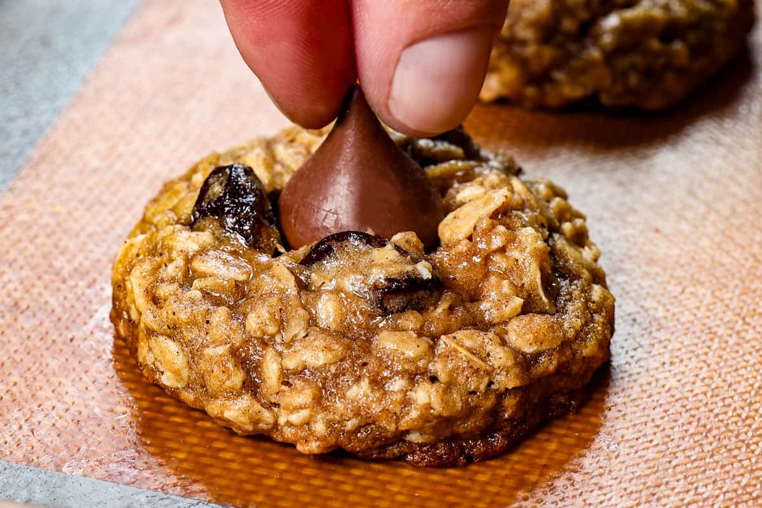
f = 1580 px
Set the gripper width for the chocolate candy: how wide is it?
0.020 m
Quick question, how long is the oatmeal cookie at pixel (366, 306)?
0.065 m
